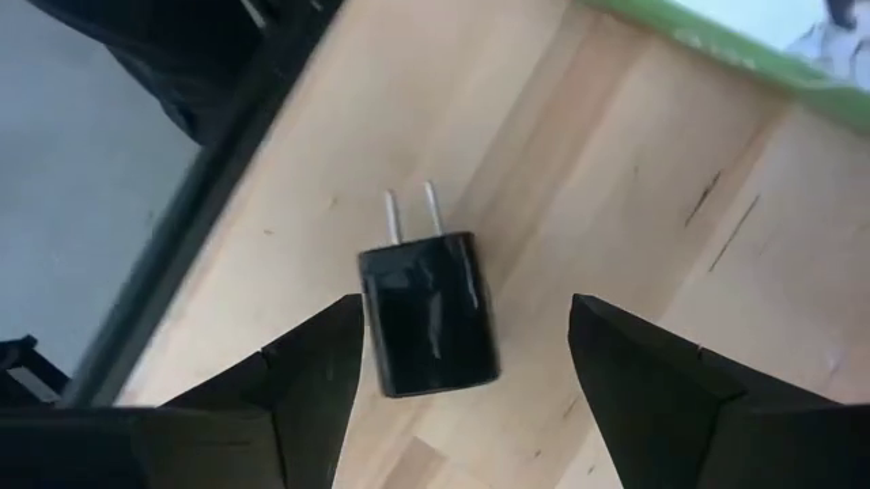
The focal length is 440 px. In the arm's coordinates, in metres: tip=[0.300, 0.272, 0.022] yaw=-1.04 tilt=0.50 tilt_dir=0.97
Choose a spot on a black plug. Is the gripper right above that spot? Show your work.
Black plug: at (428, 313)
Where the gripper would land: (476, 318)
Offset right in the image ≈ -0.012 m
Offset up in the image ≈ 0.001 m
Image right, in the arm's axes = (cos(yaw), sin(yaw)) = (cos(-1.04), sin(-1.04)) = (0.506, -0.862)
Image up, in the arm's axes = (-sin(yaw), cos(yaw)) = (0.862, 0.506)
Move = offset right × image right + offset up × image up = -0.012 × (0.506, -0.862) + 0.001 × (0.862, 0.506) = (-0.005, 0.011) m
Target = tip + move = (0.300, 0.272) + (-0.005, 0.011) = (0.295, 0.283) m
Distance to move = √((-0.005)² + 0.011²) = 0.012 m
Lined up (within 0.02 m)? 0.012 < 0.02, so yes
